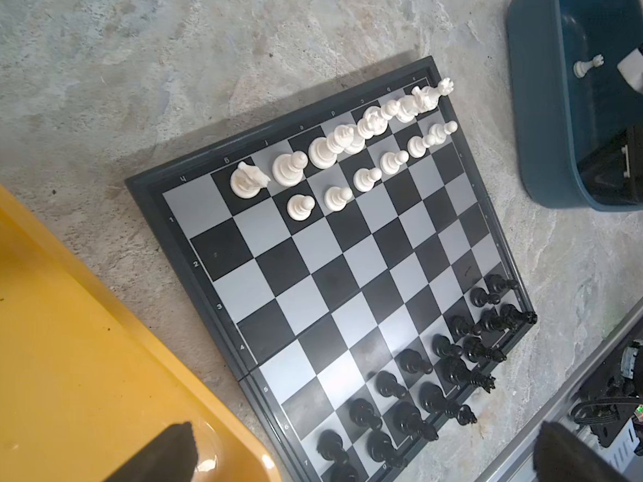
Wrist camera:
Input: Pushing it away from the image centre, which direction does the yellow tray at (22, 385) go: right or left?
Output: left
Input: The yellow tray at (22, 385) would vanish from the frame earliest under a pan in which direction, left or right?
Output: right
